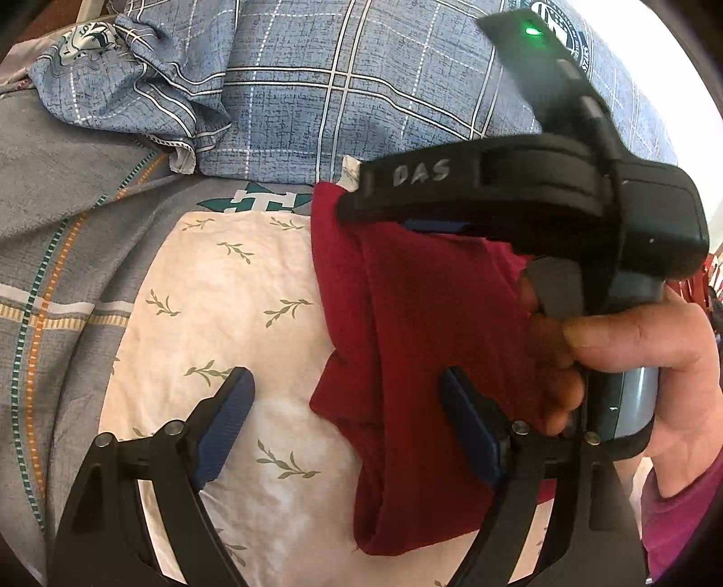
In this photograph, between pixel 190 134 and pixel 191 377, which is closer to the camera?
pixel 191 377

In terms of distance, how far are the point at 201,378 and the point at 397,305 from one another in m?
0.094

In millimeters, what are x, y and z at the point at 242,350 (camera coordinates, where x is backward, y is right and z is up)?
(-119, -48, -25)

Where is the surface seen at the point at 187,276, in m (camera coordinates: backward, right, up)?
(-0.138, -0.091, 0.011)

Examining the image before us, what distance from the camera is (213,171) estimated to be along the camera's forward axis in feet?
0.726

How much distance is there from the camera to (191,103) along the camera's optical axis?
16.3cm

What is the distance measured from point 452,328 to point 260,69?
25.7cm

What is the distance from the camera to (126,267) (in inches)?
5.20

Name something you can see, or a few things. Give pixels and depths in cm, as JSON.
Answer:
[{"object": "red garment", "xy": [420, 316], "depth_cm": 12.5}]

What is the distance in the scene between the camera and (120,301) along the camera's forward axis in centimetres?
12.0

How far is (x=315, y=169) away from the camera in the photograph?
0.251 metres

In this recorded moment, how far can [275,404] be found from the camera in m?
0.107

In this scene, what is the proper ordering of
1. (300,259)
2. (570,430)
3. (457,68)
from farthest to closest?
1. (457,68)
2. (300,259)
3. (570,430)

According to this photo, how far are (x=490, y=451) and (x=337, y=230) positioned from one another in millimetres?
131

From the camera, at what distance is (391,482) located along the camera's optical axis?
8.5 centimetres

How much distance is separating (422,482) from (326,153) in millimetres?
261

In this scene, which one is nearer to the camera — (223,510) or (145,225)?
(223,510)

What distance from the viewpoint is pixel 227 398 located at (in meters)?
0.085
